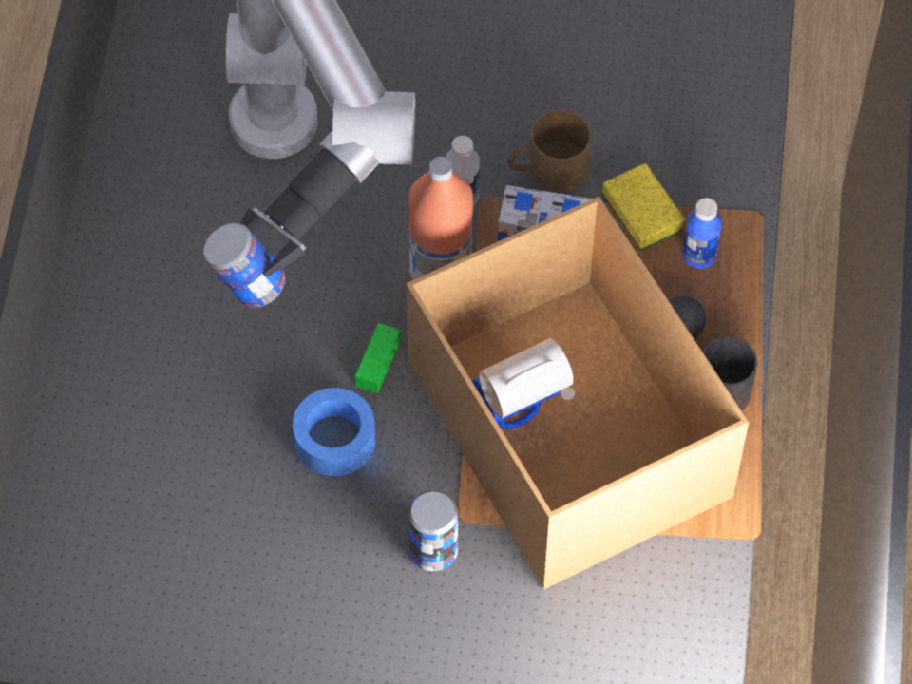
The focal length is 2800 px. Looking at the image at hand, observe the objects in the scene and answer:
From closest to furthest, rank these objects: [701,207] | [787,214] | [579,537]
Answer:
[579,537]
[701,207]
[787,214]

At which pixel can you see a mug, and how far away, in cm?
(557,150), 417.0 cm

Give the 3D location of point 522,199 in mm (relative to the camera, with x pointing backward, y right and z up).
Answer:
(-4037, 95, 205)

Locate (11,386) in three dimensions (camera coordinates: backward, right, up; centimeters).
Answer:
(-384.1, -60.9, -6.1)

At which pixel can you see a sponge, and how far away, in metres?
[643, 206], 4.087 metres

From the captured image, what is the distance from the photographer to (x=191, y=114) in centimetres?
420.4

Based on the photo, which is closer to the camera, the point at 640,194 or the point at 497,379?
the point at 497,379

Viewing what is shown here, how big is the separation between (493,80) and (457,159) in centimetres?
25.6

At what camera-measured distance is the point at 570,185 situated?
413.3cm

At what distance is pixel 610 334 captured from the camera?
4012mm

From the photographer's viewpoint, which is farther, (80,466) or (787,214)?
(787,214)

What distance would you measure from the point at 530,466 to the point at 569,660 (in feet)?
0.963

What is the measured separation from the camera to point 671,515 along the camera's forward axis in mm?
3828

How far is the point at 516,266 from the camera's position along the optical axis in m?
3.902

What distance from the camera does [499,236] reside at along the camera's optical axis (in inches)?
159.45

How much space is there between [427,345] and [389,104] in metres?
0.334

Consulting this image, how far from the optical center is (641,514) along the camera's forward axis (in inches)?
148.51

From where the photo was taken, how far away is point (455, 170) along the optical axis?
403.8 centimetres

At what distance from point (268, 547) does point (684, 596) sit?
0.573 metres
